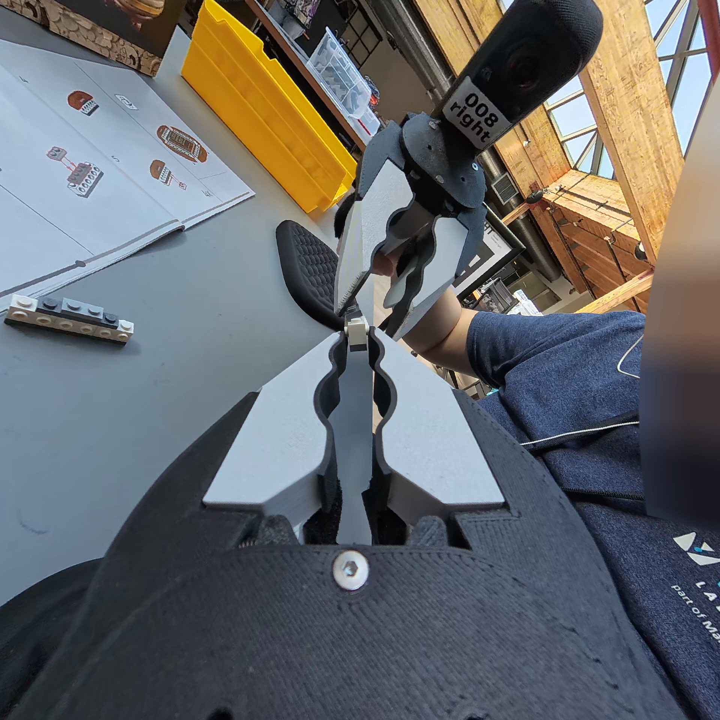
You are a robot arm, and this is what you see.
The grey table seen at (x=156, y=389) is at a depth of 18 cm.
Between the point at (x=161, y=456) and the point at (x=684, y=46), the one lying at greater depth is the point at (x=684, y=46).
Measured from the camera, the point at (x=291, y=85) is 60 cm away.
Of the point at (x=479, y=96) and the point at (x=145, y=483), the shallower in depth is the point at (x=145, y=483).
Depth-wise, of the point at (x=207, y=319) and the point at (x=176, y=505), the nearer is the point at (x=176, y=505).
The point at (x=145, y=483) lies at a distance from the grey table seen at (x=156, y=389) of about 5 cm.
